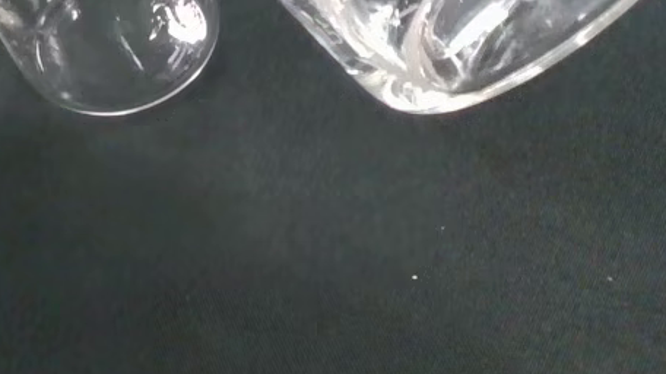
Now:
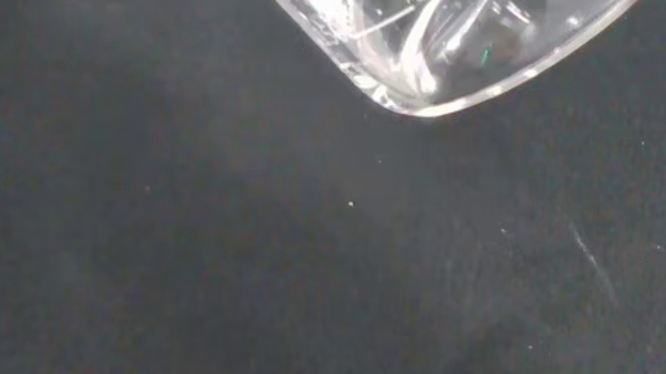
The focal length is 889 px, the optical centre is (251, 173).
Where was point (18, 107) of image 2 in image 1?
[54, 237]
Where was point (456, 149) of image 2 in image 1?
[530, 198]
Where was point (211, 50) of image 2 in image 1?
[243, 149]
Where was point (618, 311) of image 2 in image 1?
out of view
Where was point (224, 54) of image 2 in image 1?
[256, 150]
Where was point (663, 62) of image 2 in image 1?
out of view
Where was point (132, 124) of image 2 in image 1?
[167, 234]
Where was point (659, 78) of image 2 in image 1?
out of view
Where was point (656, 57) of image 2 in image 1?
out of view
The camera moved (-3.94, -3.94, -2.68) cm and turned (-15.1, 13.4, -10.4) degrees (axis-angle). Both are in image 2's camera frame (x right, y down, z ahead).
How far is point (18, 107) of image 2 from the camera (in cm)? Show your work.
In image 1: (54, 237)
Lens distortion: small
Without the rotation = (54, 237) rotated by (15.1, -13.4, 10.4) degrees = (-175, -66)
Disparity in x = -175 − 18 = -193 px
Pixels from centre = -175 − 251 = -426 px
Depth = (focal length × move right − pixels from centre × move ahead) ÷ disparity = (889 × (-3.94) − (-426) × (-2.68)) ÷ (-193) = (-3502.66 − 1141.68) ÷ (-193) = -4644.34 ÷ (-193) = 24.1 cm
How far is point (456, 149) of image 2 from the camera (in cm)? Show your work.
In image 1: (530, 198)
Lens distortion: small
Without the rotation = (530, 198) rotated by (15.1, -13.4, 10.4) degrees = (329, -5)
Disparity in y = -5 − 149 = -154 px
Pixels from centre = -5 − 173 = -178 px
Depth = (focal length × move down − pixels from centre × move ahead) ÷ disparity = (889 × (-3.94) − (-178) × (-2.68)) ÷ (-154) = (-3502.66 − 477.04) ÷ (-154) = -3979.7 ÷ (-154) = 25.8 cm
